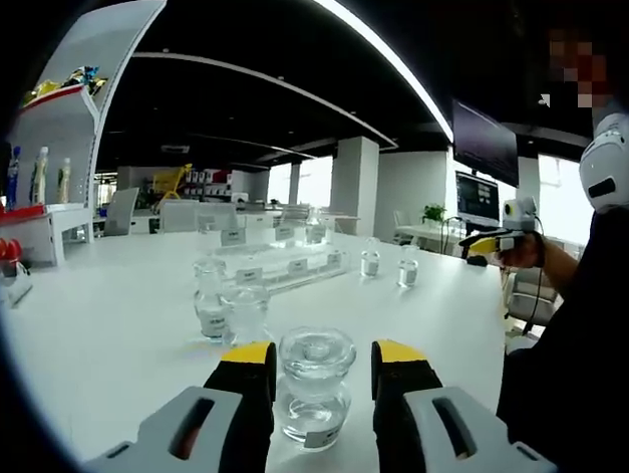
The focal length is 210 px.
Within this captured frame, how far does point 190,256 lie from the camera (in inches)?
21.17

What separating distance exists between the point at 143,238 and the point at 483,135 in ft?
5.454

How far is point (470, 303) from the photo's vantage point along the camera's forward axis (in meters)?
0.327

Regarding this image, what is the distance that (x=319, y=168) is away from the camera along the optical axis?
545.0 centimetres

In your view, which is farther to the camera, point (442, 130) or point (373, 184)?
point (373, 184)

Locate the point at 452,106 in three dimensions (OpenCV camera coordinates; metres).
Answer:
(0.643, -0.615, 0.699)

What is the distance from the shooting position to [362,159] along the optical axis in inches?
169.94

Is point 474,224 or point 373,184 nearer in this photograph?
point 474,224

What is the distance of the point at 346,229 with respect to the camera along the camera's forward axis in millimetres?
4458

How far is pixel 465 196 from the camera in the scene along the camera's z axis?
857 millimetres

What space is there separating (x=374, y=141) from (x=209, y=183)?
4640 millimetres

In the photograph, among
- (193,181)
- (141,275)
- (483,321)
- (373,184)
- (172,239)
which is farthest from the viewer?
(193,181)

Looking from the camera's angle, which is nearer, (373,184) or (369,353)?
(369,353)

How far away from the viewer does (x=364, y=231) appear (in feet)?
15.273

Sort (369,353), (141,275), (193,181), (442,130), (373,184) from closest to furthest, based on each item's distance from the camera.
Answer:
(369,353), (141,275), (442,130), (373,184), (193,181)

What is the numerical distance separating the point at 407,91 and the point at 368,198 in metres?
2.523

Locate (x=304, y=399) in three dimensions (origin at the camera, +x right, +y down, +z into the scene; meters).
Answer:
(-0.006, 0.086, 0.088)

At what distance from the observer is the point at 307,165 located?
5.540 m

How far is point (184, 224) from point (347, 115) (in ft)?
11.342

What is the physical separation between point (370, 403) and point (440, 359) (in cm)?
11.2

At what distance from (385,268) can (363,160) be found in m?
4.246

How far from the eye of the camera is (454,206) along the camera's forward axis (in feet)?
13.202

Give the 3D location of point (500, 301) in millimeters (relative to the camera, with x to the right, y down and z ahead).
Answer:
(411, 145, 319)
